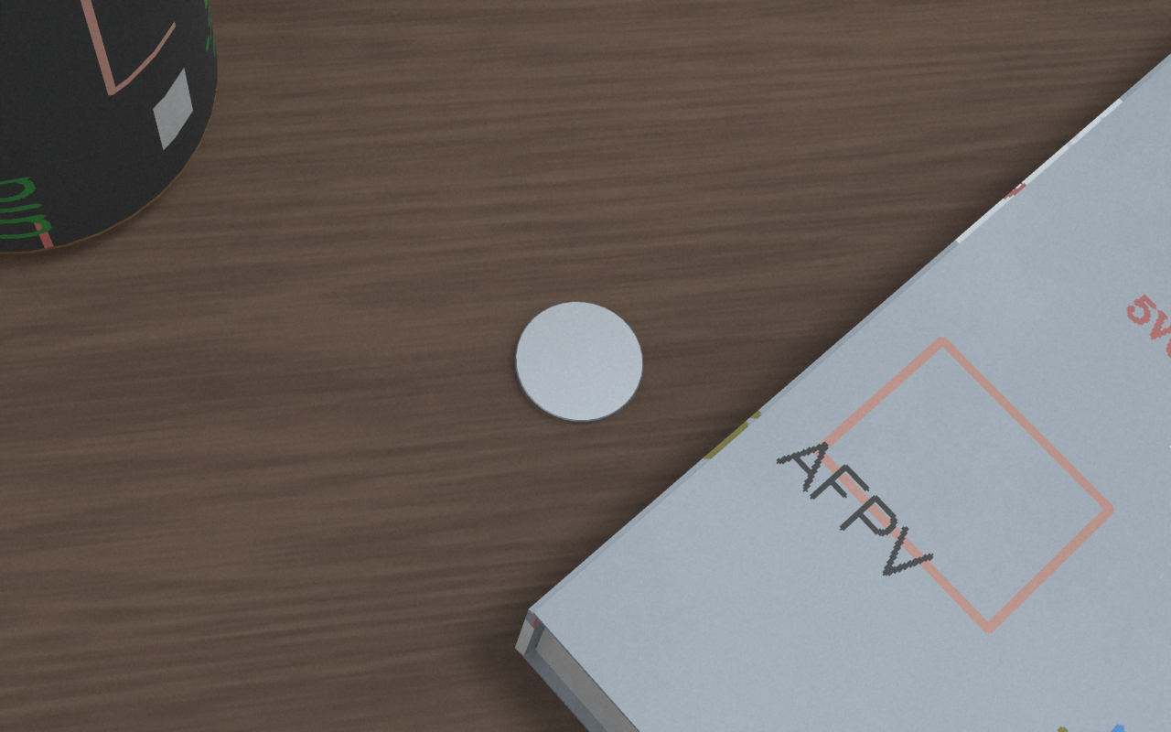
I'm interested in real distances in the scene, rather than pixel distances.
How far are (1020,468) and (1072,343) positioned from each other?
2.3 centimetres

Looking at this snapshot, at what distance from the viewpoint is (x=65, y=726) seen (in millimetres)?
258

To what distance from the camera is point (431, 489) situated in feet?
0.911

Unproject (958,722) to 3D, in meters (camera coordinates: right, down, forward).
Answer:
(0.053, 0.051, 0.245)

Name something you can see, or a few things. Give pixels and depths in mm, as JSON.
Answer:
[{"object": "coin", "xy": [578, 362], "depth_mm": 286}]

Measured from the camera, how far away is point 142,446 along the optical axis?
0.275 metres

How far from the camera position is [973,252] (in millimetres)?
272

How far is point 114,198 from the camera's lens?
0.272 meters

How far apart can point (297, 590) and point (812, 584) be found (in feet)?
0.265

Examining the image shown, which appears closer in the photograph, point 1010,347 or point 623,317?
point 1010,347

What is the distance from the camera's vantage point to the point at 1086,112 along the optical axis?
317 mm

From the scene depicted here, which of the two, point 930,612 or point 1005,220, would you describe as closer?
point 930,612

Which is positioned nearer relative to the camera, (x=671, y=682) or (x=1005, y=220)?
(x=671, y=682)

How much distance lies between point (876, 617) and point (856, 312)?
0.220ft

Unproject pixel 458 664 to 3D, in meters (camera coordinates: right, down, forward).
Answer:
(-0.020, 0.047, 0.268)

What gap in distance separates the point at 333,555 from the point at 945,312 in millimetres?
104

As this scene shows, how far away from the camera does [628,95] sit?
0.308 meters

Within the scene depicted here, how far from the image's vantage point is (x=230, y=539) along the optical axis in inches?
10.67
